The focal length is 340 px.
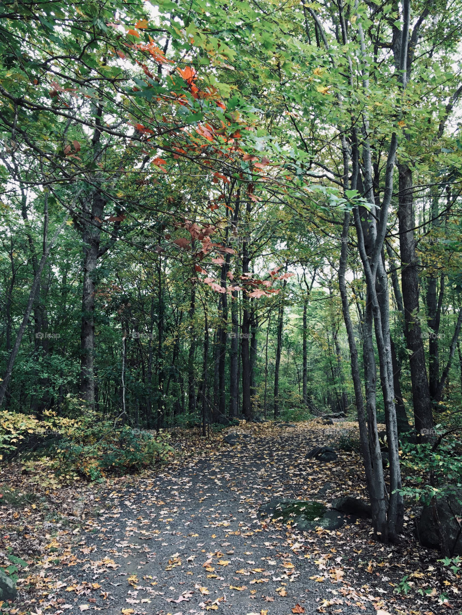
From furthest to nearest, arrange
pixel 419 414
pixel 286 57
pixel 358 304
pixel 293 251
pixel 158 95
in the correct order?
pixel 358 304, pixel 293 251, pixel 419 414, pixel 286 57, pixel 158 95

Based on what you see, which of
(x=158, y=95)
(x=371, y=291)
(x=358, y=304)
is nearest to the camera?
(x=158, y=95)

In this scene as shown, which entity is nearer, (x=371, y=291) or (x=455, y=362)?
(x=371, y=291)

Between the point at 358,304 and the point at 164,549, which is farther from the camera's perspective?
the point at 358,304

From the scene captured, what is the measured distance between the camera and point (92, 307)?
1035 centimetres

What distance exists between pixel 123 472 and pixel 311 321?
20.9 metres

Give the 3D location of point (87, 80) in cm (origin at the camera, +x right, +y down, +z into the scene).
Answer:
(-88, -140, 207)

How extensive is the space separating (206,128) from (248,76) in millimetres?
3534

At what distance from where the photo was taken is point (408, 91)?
155 inches

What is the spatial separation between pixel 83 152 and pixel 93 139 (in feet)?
22.5

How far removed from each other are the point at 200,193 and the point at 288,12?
14.4 ft

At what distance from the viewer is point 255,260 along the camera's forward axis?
16.3 meters

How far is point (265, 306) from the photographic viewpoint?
493 inches

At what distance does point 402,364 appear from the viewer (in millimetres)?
11344

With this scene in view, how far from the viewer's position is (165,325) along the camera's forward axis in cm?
1548

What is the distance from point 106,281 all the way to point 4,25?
10.6m

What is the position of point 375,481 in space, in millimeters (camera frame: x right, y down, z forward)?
(1938, 2345, 4531)

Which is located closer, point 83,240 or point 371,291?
point 371,291

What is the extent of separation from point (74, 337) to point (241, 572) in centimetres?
1228

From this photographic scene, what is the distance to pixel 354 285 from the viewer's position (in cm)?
859

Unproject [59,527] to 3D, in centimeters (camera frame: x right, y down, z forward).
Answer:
(-264, 341, 521)

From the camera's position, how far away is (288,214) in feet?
29.9

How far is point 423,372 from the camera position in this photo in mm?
7371
